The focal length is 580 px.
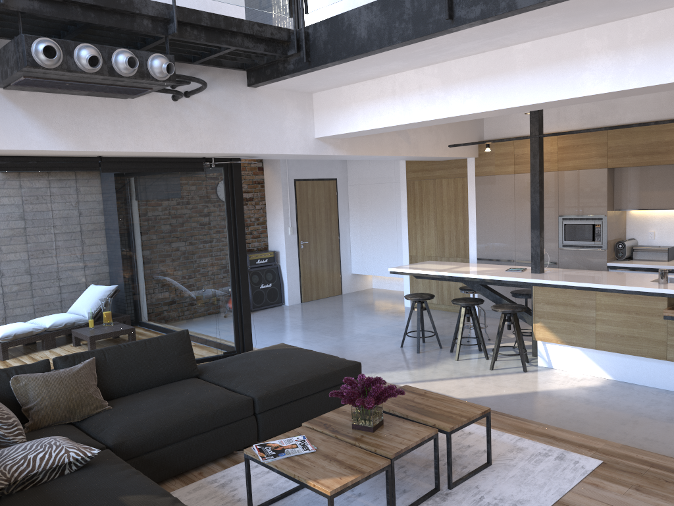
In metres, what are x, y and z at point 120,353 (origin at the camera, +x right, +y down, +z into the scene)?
(-1.46, 0.62, 3.95)

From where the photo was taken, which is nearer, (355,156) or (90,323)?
(90,323)

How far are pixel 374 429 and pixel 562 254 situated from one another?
509cm

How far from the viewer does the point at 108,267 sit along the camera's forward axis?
552 cm

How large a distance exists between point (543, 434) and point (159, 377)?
2.62 m

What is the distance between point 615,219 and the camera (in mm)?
7115

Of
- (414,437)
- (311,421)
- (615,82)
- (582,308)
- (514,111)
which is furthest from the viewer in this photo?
(582,308)

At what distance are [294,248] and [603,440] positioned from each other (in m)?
6.67

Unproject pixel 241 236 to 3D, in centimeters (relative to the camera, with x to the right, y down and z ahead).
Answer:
(-99, -26, 604)

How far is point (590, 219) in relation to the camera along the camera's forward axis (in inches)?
279

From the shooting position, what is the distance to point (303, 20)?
467 cm

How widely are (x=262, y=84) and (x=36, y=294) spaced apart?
9.15ft

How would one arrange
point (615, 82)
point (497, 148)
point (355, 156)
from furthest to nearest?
1. point (497, 148)
2. point (355, 156)
3. point (615, 82)

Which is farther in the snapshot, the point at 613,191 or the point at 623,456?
the point at 613,191

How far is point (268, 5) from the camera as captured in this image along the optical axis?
4620mm

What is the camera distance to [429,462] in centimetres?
351

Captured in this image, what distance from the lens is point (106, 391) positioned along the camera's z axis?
12.5ft

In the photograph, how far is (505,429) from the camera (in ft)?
13.0

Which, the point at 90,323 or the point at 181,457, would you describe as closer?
the point at 181,457

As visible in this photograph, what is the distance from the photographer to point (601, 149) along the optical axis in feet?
22.6

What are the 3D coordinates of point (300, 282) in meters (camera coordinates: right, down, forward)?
(-0.63, 0.36, 10.08)

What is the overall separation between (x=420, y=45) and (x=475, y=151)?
13.3 feet

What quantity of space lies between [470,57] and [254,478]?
137 inches
